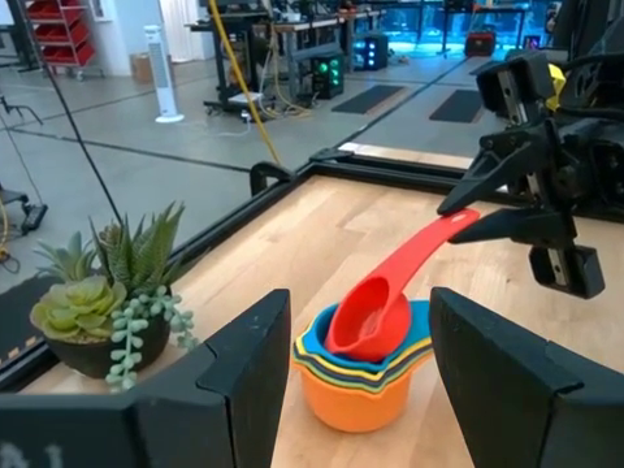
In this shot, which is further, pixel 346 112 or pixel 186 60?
pixel 186 60

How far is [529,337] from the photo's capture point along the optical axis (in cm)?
7.5

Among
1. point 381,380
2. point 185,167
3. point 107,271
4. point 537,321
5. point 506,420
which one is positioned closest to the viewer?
point 506,420

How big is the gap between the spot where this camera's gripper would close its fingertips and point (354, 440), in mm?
229

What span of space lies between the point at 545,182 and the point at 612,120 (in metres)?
0.058

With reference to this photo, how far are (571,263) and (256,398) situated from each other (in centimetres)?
30.5

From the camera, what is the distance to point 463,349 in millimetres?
83

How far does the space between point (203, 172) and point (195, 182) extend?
0.643 feet

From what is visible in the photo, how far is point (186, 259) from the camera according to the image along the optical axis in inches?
19.57

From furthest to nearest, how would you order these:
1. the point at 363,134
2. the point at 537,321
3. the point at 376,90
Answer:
the point at 376,90 → the point at 363,134 → the point at 537,321

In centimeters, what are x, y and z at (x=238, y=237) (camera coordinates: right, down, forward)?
(-9.8, 0.5, 56.5)

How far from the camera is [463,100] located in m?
4.525

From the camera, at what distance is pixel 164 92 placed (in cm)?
436.5

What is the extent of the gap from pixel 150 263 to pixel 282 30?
14.883 feet

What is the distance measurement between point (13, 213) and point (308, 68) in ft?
11.199

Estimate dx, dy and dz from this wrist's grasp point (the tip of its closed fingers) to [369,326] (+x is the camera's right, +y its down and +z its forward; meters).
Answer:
(0.027, 0.043, 0.175)

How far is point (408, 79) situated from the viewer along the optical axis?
5.305 m

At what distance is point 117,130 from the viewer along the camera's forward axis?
4.155 meters

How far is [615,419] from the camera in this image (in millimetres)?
46

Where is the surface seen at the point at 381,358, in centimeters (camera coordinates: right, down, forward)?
(4.6, 8.2, 27.8)

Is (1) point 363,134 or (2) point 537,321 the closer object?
(2) point 537,321

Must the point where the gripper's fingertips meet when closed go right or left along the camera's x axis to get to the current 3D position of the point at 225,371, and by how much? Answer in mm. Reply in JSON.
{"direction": "left", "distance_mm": 25}

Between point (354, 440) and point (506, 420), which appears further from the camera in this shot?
point (354, 440)

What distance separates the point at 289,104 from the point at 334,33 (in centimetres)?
153.5

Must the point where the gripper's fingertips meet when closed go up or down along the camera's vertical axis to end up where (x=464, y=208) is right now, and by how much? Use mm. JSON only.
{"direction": "up", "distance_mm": 38}

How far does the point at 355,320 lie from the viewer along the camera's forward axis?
287 mm

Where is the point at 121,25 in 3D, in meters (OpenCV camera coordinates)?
(-2.335, -2.554, 5.168)
